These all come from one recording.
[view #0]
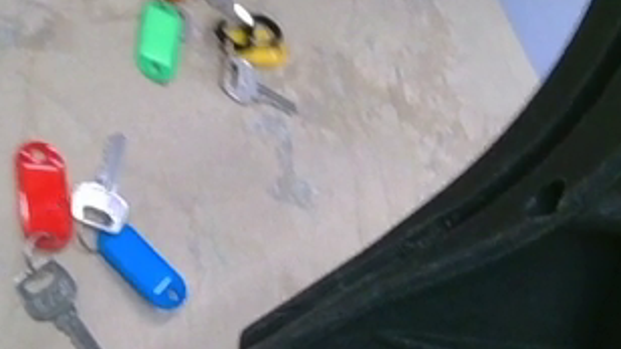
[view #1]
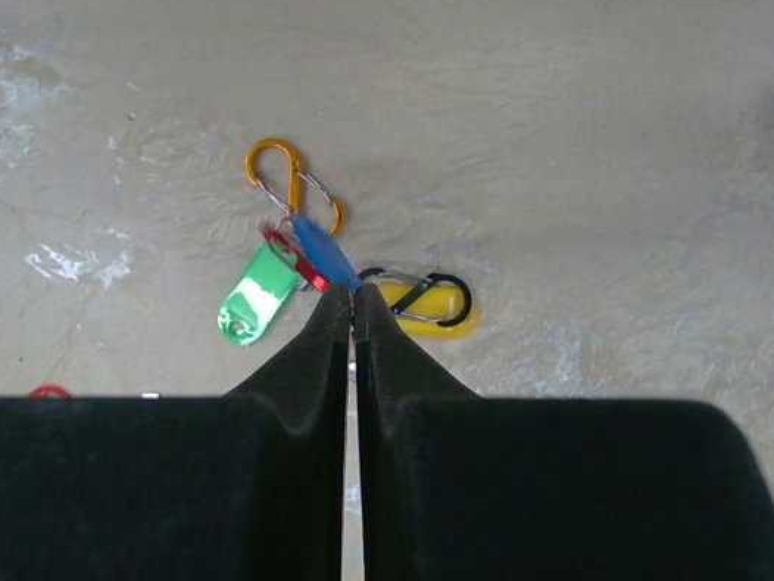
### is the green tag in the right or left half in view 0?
left

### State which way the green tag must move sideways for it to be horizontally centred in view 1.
right

